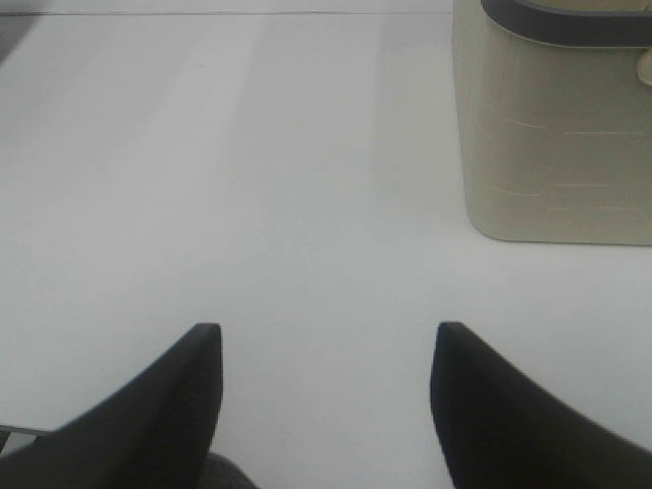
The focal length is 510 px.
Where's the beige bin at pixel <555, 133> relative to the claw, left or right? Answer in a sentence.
In the photo, the beige bin at pixel <555, 133> is found to the right of the gripper.

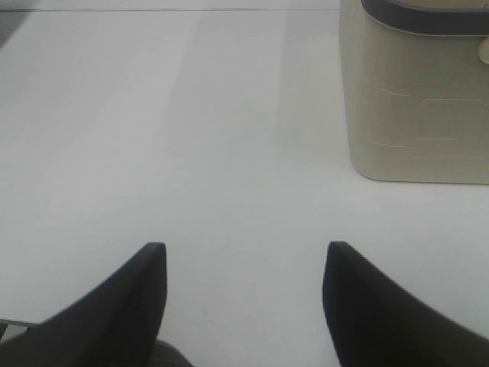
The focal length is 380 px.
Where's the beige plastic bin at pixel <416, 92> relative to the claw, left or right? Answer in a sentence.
In the photo, the beige plastic bin at pixel <416, 92> is found to the right of the gripper.

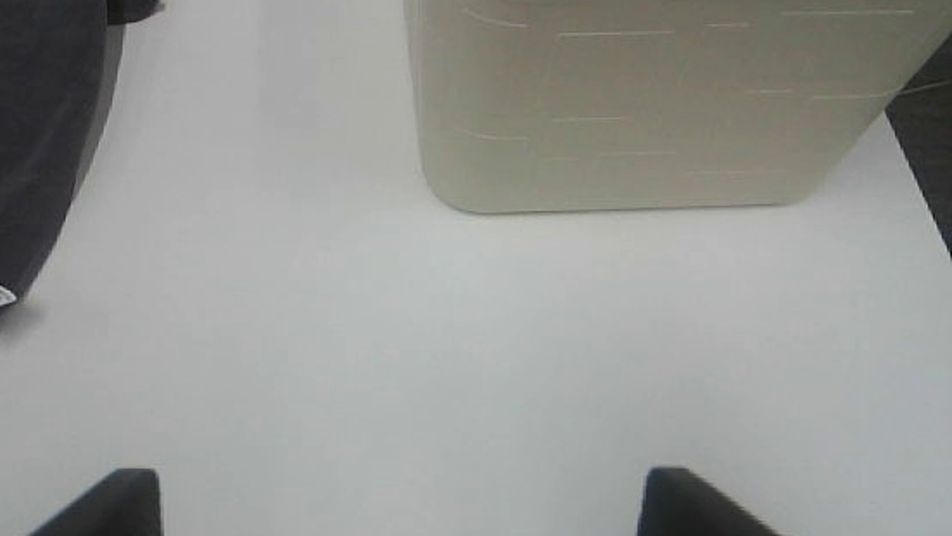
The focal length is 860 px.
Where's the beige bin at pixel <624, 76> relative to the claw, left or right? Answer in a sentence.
In the photo, the beige bin at pixel <624, 76> is found to the right of the gripper.

